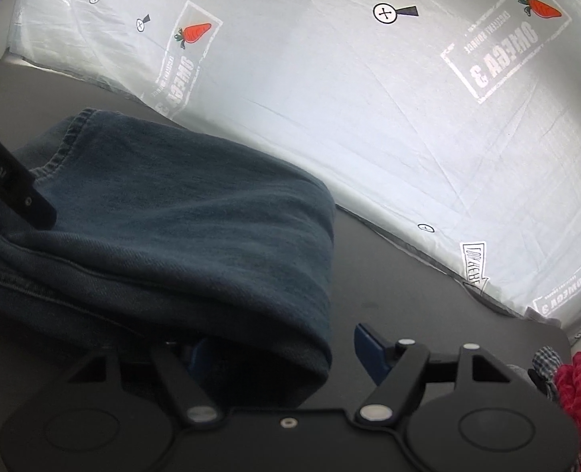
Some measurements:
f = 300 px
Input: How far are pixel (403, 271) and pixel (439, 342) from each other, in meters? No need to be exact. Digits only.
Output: 0.12
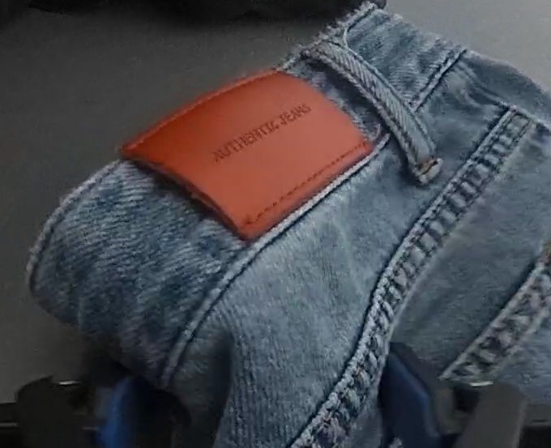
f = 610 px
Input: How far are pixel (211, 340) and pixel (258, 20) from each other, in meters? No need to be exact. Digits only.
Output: 0.19
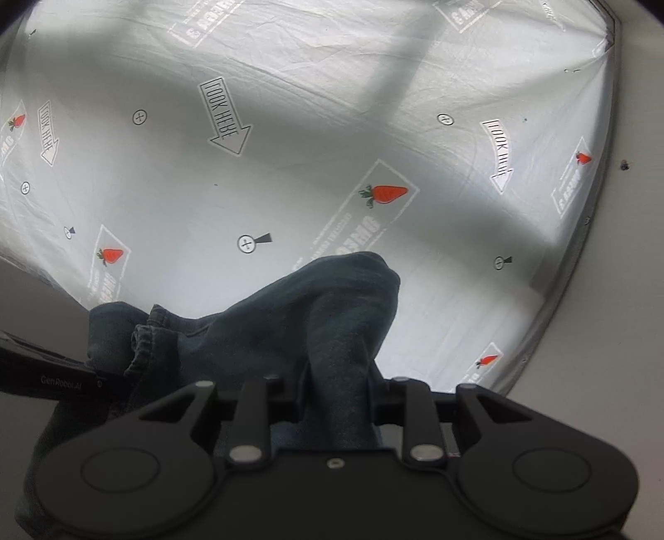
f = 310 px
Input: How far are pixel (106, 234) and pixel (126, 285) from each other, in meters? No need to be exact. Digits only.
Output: 0.10
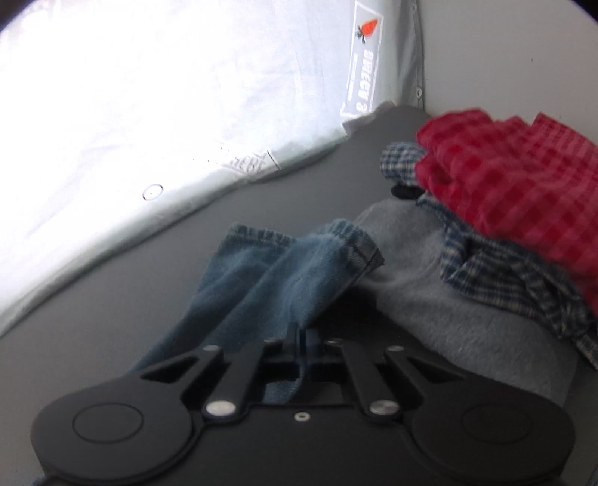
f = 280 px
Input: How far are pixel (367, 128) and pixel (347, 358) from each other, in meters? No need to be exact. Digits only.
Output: 0.46
